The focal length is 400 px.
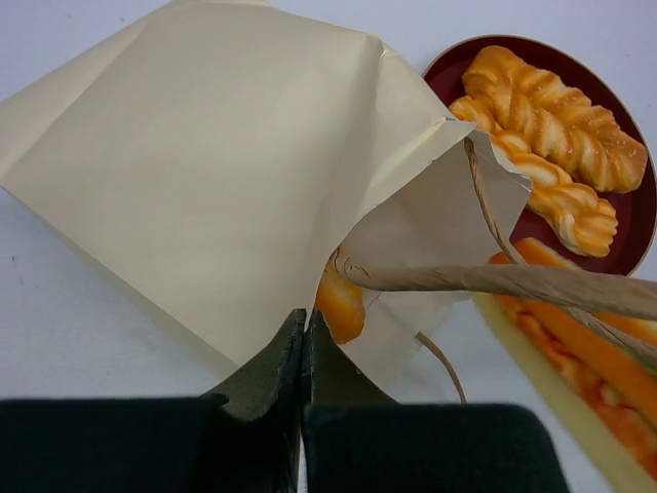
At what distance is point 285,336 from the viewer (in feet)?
0.374

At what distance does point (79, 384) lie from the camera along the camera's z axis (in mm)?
291

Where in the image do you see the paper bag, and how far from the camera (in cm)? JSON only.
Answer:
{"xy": [206, 154], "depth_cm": 22.6}

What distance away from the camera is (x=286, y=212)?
0.211 meters

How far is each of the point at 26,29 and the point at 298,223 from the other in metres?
0.338

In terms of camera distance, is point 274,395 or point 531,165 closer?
point 274,395

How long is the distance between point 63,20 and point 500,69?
42.8 centimetres

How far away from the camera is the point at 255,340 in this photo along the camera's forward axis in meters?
0.202

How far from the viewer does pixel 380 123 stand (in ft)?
0.647

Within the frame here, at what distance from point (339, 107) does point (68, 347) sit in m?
0.263

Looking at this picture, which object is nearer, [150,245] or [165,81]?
[150,245]

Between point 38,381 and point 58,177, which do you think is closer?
point 58,177

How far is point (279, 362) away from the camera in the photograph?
0.095m

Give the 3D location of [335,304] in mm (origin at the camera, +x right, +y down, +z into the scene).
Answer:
(0, 37, 274)

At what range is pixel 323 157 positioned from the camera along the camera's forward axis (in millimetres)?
212

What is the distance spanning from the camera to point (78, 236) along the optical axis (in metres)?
0.232

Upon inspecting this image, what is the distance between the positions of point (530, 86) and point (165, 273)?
1.387ft

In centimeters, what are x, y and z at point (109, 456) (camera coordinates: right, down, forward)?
(-1.7, 1.6, 3.0)
